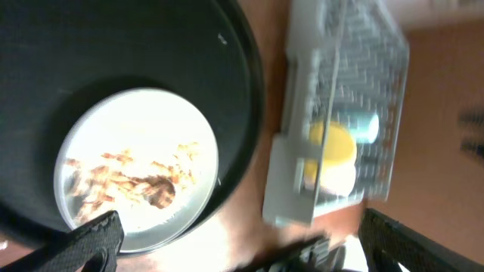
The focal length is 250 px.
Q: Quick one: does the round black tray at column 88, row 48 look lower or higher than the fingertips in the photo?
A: Higher
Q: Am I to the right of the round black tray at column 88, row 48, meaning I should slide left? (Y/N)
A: Y
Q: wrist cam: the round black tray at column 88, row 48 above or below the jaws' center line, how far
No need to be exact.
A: 44 mm up
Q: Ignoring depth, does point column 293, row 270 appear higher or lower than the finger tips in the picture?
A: Lower
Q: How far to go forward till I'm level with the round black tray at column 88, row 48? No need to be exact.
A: Approx. 184 mm
